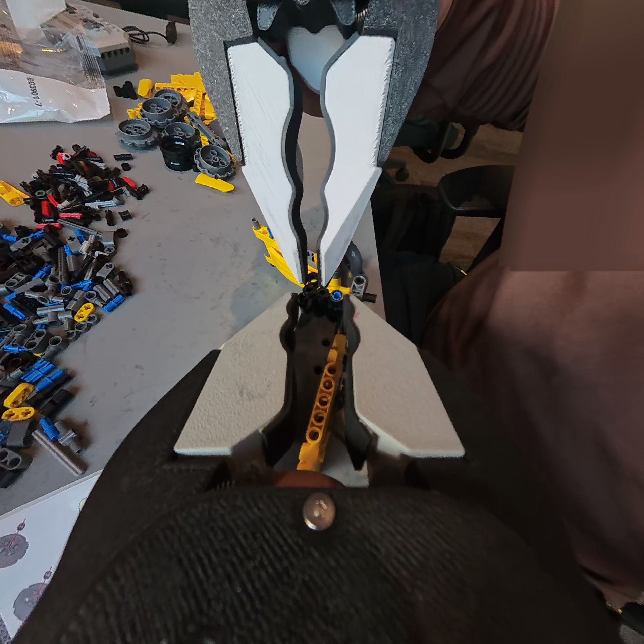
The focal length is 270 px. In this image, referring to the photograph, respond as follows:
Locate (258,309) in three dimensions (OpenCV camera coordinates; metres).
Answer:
(-0.054, -0.011, 0.229)

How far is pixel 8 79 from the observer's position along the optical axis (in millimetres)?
264

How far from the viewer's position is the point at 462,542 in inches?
1.81

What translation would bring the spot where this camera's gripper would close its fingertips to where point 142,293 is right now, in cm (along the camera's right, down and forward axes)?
(-14.5, -0.8, 6.5)

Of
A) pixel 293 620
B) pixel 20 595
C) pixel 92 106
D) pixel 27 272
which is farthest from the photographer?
pixel 92 106

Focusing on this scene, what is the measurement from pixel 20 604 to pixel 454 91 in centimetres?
41.8

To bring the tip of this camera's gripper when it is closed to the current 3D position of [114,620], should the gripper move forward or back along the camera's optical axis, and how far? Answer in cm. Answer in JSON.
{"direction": "back", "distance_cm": 11.4}

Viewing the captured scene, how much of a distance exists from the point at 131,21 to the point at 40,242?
0.451m

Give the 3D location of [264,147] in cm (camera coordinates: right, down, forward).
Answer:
(-2.6, -7.8, 12.0)

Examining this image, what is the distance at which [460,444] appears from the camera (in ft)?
0.213

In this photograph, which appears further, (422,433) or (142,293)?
(142,293)

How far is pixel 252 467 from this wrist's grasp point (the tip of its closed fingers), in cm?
10.5

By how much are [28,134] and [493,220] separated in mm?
1670

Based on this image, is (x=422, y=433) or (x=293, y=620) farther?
(x=422, y=433)

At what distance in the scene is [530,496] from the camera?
0.056 metres

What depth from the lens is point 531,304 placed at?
222 millimetres

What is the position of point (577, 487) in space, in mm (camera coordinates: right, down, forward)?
(176, 114, 186)

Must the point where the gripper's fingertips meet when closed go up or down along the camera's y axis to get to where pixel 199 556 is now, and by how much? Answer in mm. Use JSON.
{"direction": "down", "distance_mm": 53}

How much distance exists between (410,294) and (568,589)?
1.149ft

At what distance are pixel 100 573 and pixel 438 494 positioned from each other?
0.063 m

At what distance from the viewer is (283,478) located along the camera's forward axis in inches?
3.86

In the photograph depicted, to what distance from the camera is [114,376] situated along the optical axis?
186mm

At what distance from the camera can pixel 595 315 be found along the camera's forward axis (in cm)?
18.8

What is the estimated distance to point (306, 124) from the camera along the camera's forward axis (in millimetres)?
372

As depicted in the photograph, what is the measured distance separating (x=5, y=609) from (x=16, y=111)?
1.331ft

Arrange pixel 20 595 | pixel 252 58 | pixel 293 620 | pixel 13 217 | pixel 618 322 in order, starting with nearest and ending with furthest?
pixel 293 620, pixel 252 58, pixel 20 595, pixel 618 322, pixel 13 217

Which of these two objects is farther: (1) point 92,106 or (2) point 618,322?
(1) point 92,106
